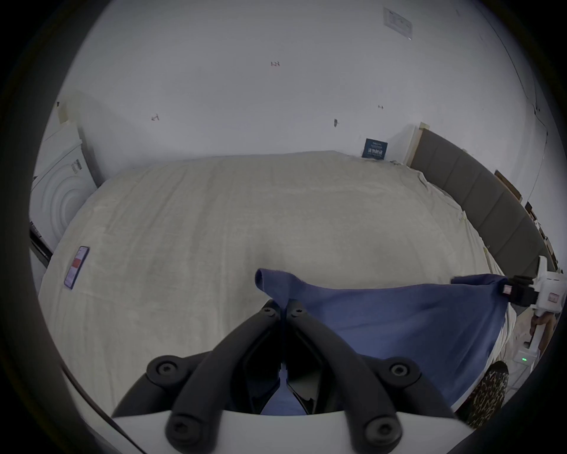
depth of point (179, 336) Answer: 8.6 inches
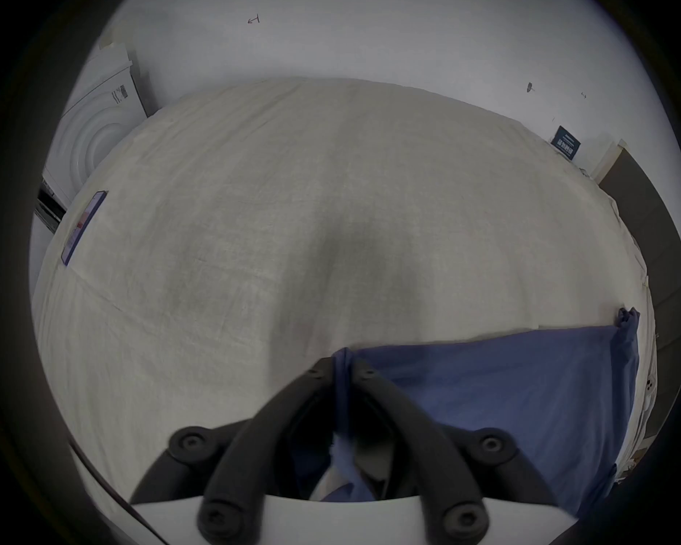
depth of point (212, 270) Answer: 5.3 inches
